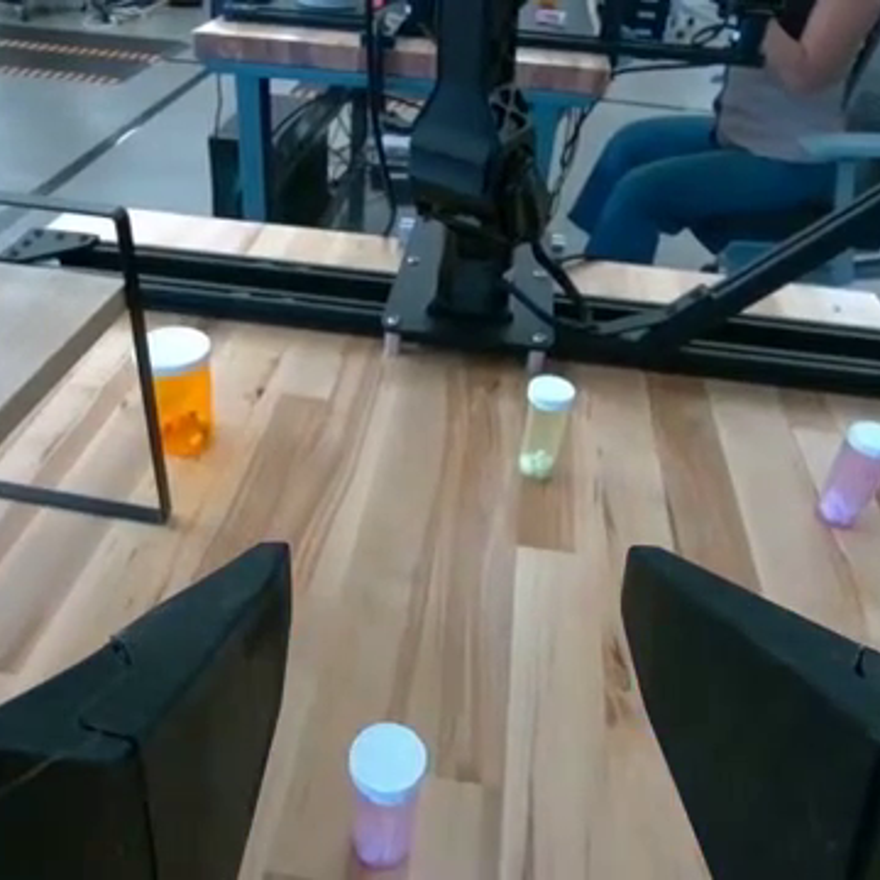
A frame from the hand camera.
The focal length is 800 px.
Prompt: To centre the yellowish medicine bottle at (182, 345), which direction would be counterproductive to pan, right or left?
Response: right

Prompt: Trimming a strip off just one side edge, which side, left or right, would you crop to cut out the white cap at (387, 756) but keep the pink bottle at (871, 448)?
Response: left

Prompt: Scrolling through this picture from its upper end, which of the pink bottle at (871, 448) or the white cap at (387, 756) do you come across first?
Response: the pink bottle

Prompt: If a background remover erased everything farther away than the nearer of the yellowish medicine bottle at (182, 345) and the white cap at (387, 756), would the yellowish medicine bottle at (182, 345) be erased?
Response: yes

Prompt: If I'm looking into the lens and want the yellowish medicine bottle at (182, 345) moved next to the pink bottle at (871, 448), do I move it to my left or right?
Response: left

